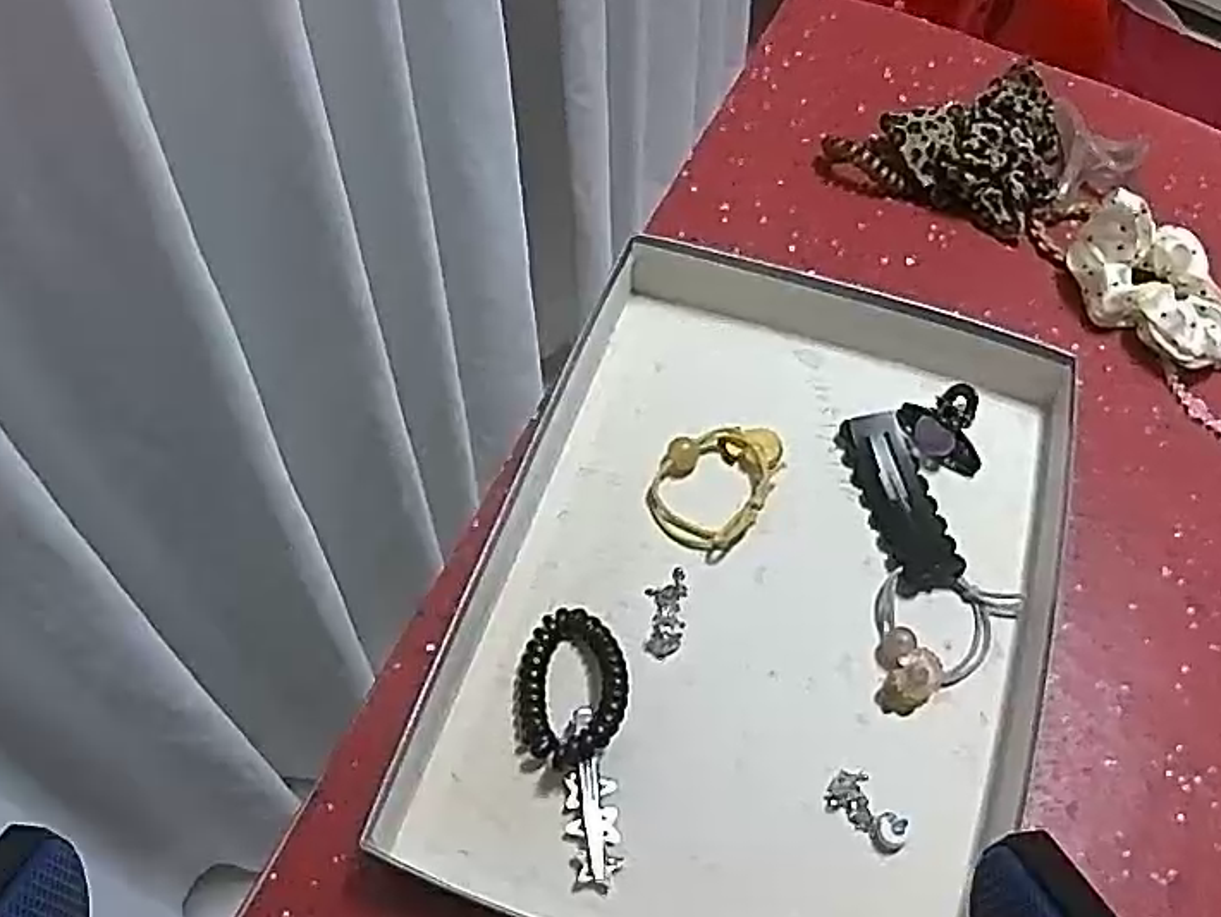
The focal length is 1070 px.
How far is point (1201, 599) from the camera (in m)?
0.385
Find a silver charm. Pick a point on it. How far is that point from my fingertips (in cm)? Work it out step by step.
Where the fingertips would meet: at (519, 807), depth ≈ 13.1 cm
Silver charm: at (583, 795), depth ≈ 36.3 cm
Ahead = object depth - fingertip depth = 36.3 - 13.1 = 23.2 cm
Right of the fingertips ≈ 2.2 cm
Down from the fingertips ≈ 5.8 cm
Distance = √(ahead² + right² + down²) = √(23.2² + 2.2² + 5.8²) = 24.0 cm
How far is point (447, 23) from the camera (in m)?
0.568
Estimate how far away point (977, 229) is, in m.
0.500
